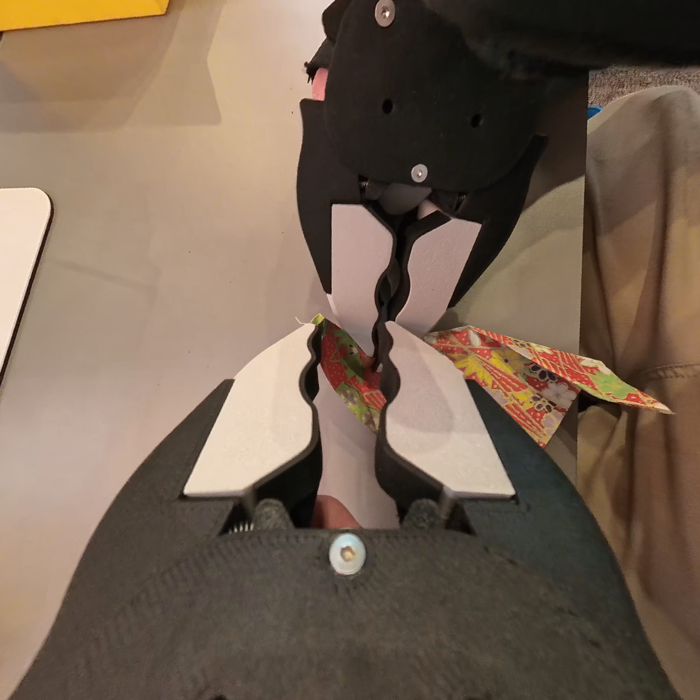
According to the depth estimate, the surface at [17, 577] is 7.9 inches from the camera.
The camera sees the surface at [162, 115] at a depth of 10.1 inches.
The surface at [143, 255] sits 9.1 inches from the camera.
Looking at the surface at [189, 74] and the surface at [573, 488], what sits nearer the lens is the surface at [573, 488].
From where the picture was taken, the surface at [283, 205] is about 8.5 inches away.
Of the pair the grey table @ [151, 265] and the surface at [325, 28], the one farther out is the grey table @ [151, 265].
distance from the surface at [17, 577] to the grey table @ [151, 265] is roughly 9.3 inches
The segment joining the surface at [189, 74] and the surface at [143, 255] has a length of 6.7 inches.
